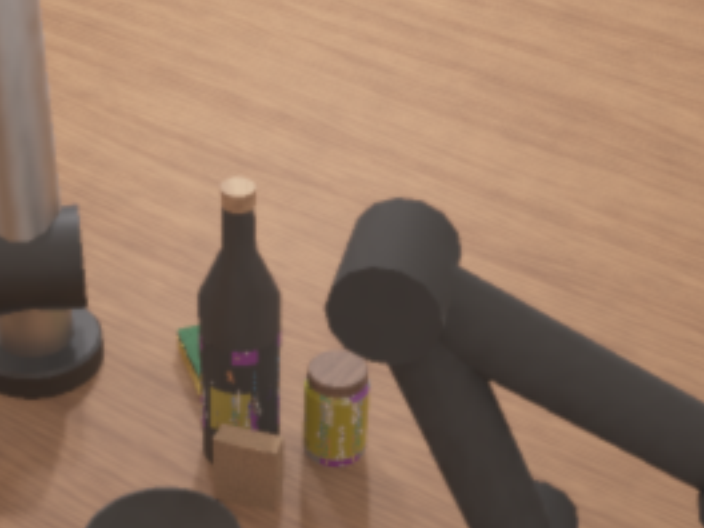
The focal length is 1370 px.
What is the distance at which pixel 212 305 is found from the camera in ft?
4.018

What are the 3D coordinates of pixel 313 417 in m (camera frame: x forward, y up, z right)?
(1.306, -0.146, -0.037)

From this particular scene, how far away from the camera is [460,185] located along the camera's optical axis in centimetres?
178.0

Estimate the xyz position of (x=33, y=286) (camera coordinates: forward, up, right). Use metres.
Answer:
(1.340, -0.022, -0.309)

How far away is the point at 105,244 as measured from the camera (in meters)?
1.636

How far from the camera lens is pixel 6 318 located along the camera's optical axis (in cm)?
137.9

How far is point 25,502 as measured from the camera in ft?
4.204

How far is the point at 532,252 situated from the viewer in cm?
166.3

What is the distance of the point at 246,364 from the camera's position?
124.9 cm

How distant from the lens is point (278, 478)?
127.1 centimetres
